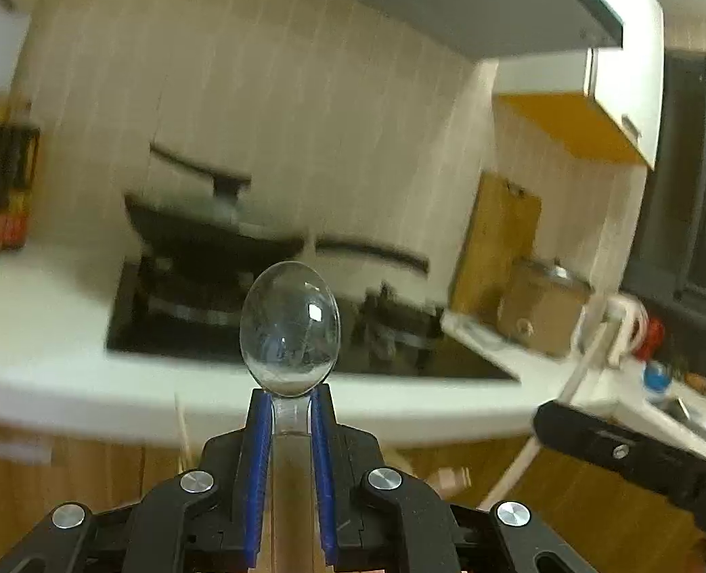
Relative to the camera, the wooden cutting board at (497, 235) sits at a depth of 128.5 centimetres.
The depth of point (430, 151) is 111.6 centimetres.
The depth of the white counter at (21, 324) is 38.6 centimetres.
